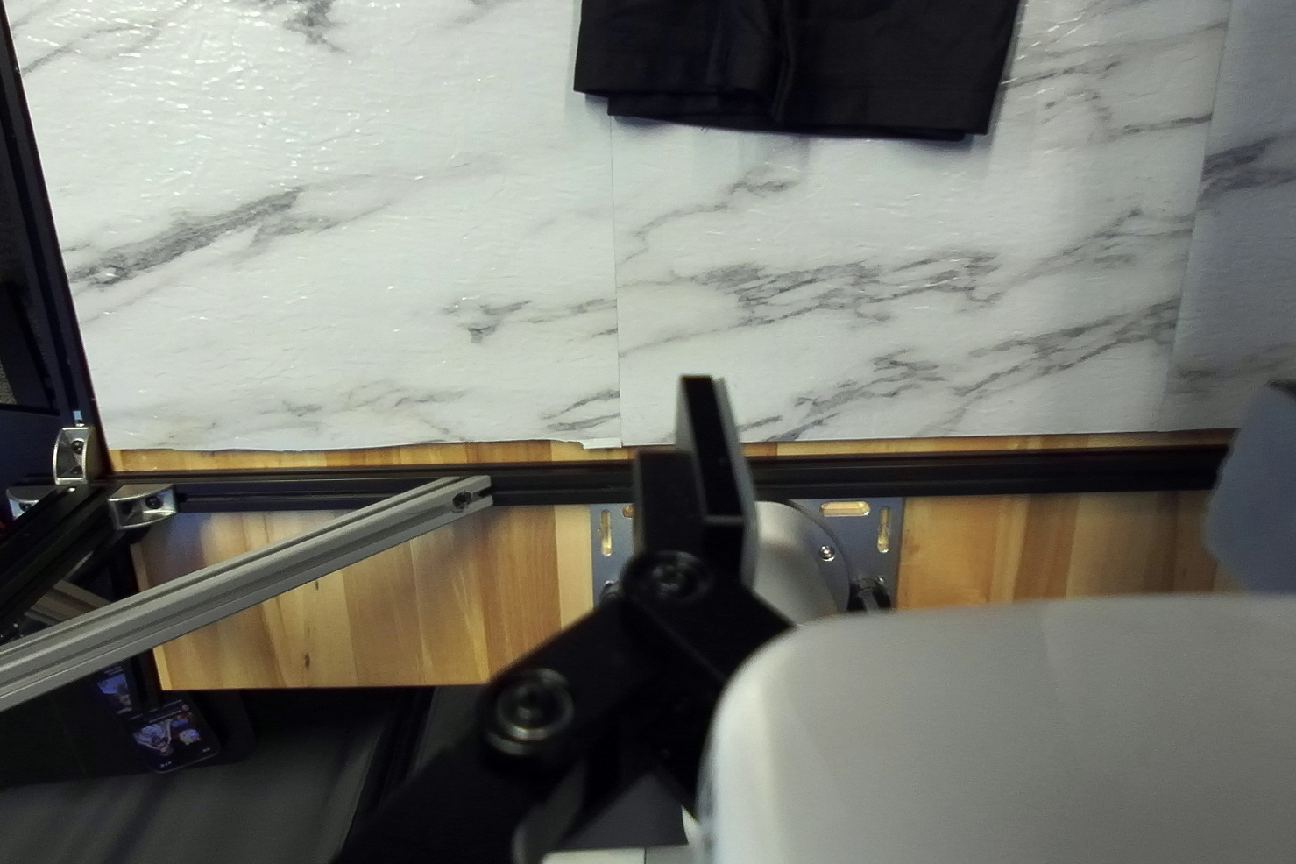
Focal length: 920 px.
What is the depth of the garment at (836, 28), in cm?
44.4
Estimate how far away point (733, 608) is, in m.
0.100
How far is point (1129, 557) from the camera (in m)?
0.562
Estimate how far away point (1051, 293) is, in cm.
50.3
